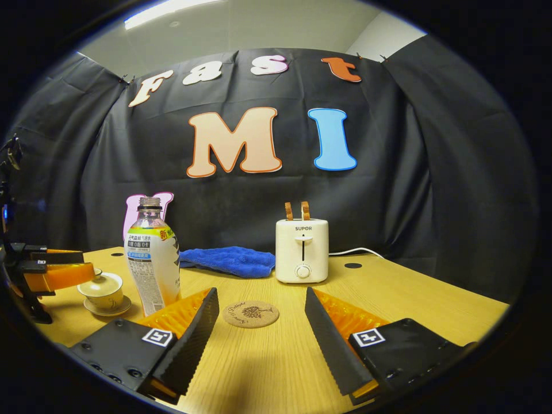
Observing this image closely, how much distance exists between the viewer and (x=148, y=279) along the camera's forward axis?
0.511 ft

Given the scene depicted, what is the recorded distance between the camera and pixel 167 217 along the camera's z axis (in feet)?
2.524

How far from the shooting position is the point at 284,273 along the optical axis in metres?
0.447

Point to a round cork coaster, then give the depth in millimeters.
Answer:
[250, 314], 285 millimeters

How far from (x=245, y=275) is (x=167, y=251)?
1.161 feet

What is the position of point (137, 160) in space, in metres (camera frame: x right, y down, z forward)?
(-0.739, -0.292, 0.760)

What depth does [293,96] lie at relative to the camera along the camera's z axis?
0.704 metres

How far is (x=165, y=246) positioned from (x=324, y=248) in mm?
354

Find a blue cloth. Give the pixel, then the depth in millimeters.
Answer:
[228,260], 510 millimeters

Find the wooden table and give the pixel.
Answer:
(415, 299)

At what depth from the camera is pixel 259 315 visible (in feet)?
0.921

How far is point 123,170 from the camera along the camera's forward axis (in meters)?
0.748

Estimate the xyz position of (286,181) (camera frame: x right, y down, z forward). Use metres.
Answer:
(0.043, -0.115, 0.722)

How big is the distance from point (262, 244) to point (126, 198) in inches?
30.76

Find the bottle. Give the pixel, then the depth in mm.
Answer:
[152, 263], 160 mm

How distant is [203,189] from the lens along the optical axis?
29.13 inches

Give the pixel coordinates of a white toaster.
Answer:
(302, 249)

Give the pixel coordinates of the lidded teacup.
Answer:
(103, 292)

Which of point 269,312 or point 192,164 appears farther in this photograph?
point 192,164

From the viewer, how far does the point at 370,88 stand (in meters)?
0.697

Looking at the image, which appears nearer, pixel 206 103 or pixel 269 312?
pixel 269 312

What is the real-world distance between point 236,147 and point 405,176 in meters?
0.763

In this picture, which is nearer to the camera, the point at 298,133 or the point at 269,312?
the point at 269,312
